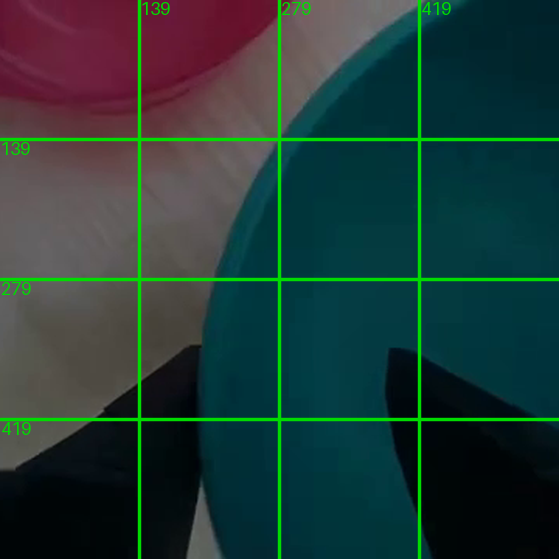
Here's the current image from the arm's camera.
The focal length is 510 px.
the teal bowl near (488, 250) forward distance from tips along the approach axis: 2.5 centimeters.
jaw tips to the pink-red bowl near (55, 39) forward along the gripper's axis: 5.7 centimeters.
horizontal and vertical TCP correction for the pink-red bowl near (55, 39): Left 6.3 centimeters, up 7.0 centimeters.
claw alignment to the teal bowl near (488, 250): Right 5.0 centimeters, up 1.9 centimeters.
